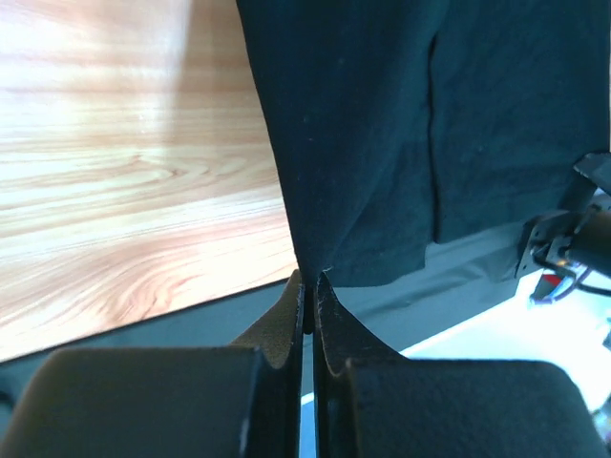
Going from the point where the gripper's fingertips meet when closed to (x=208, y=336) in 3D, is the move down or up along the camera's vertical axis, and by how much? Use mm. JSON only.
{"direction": "down", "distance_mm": 44}

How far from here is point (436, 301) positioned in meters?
0.342

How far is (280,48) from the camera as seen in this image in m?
0.172

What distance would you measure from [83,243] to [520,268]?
391 mm

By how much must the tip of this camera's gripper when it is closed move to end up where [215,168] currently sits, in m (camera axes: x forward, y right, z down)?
(0.037, -0.047, -0.052)

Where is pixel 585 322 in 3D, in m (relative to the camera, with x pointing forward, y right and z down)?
(0.597, 0.444, 0.148)

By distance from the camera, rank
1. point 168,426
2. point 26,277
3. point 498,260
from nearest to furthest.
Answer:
1. point 168,426
2. point 26,277
3. point 498,260

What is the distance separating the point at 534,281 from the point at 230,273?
373 millimetres

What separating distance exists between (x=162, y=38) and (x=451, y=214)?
21.0 cm

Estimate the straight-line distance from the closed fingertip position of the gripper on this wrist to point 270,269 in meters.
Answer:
0.087

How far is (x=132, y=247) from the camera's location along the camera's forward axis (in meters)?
0.183

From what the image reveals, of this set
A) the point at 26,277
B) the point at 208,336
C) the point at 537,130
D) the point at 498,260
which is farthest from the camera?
the point at 498,260

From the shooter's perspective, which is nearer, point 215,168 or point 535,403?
point 535,403

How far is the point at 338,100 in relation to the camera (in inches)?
7.78

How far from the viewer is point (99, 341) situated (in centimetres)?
19.6

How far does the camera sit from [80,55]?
0.140 m

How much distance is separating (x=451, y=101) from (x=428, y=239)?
0.320 ft

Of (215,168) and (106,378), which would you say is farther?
(215,168)

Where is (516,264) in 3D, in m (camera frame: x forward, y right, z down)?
(0.384, 0.212, 0.034)

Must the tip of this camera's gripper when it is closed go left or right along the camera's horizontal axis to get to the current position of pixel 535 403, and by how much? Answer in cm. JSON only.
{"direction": "right", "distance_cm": 2.0}

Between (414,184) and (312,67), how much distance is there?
0.106 metres

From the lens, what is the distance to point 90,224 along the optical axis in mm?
168

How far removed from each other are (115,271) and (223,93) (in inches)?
4.01

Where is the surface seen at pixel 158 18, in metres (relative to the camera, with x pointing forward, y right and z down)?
(0.146, -0.061, -0.085)

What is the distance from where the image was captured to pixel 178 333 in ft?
0.712

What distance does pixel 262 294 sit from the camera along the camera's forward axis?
0.773 ft
